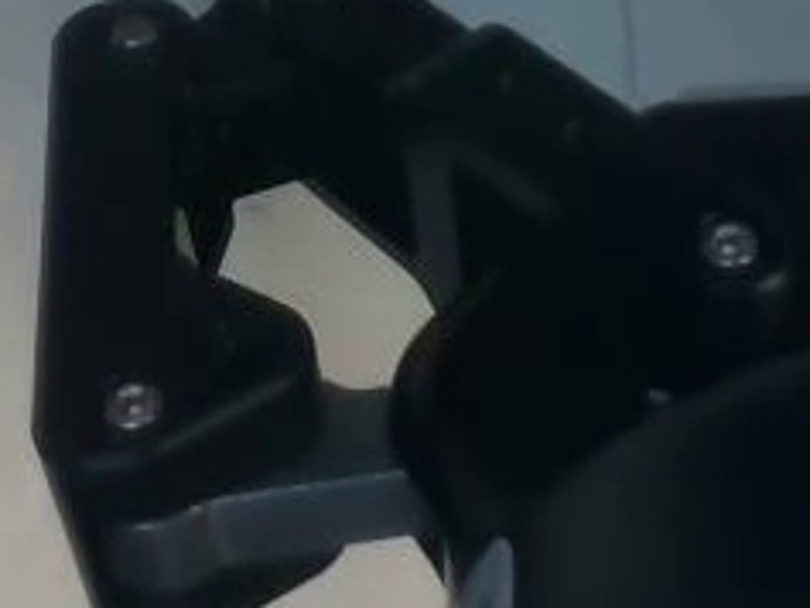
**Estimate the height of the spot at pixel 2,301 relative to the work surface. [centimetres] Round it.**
0 centimetres.

